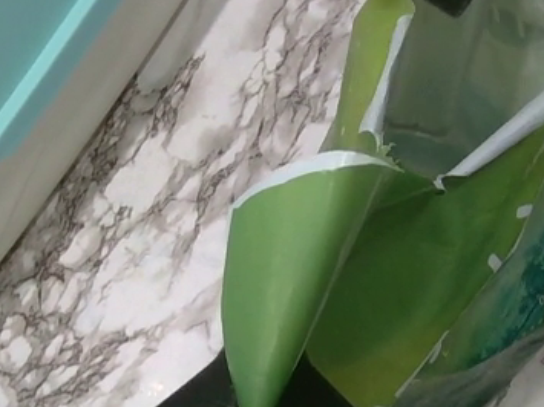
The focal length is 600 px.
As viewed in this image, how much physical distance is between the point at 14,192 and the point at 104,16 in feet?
0.441

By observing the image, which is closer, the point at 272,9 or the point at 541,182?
the point at 541,182

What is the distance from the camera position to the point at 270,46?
429 millimetres

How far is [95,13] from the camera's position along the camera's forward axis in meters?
0.371

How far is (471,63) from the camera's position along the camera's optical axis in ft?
0.567

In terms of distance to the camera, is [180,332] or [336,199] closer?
[336,199]

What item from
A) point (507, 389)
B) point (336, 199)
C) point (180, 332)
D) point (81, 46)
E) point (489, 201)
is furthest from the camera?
point (180, 332)

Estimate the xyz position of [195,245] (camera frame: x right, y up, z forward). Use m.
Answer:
(-0.052, -0.029, 0.412)

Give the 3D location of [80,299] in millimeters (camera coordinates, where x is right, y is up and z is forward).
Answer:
(-138, -70, 434)

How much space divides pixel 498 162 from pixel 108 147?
1.191 ft

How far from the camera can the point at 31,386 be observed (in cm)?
43.1

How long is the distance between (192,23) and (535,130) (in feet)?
1.167

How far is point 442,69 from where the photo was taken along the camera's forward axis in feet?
0.553

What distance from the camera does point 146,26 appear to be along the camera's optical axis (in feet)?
1.420

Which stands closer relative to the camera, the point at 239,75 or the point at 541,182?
the point at 541,182

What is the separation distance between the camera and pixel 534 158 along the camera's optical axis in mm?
150

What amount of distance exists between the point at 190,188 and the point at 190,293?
73mm

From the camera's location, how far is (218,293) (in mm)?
397

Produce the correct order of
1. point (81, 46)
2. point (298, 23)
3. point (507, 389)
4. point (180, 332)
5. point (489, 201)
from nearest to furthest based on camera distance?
point (489, 201) → point (507, 389) → point (81, 46) → point (180, 332) → point (298, 23)

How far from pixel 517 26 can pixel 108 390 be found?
1.145ft

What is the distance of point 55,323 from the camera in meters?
0.437

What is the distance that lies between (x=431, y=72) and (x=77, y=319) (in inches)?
13.54

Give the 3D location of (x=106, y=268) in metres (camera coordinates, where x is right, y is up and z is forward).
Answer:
(-0.119, -0.047, 0.433)
